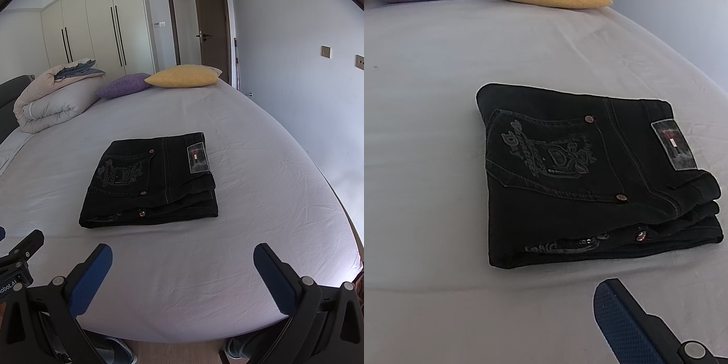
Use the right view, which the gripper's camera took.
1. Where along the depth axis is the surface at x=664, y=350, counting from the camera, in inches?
3
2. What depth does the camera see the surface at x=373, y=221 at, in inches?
10
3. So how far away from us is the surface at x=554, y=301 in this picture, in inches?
9
